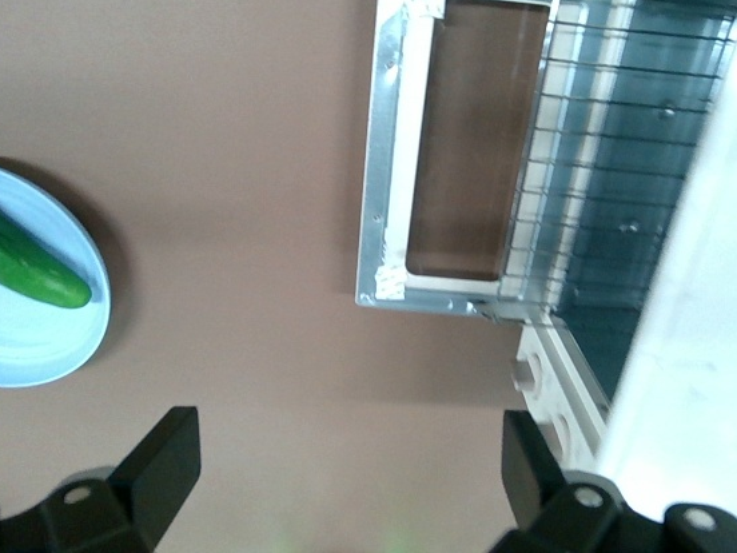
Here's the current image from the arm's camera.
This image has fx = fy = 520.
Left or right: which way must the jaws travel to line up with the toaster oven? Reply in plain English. I'd say right.
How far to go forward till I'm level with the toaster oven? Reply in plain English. Around 26.0 cm to go.
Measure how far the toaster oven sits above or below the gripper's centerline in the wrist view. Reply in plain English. Shift 6.8 cm up to line up.
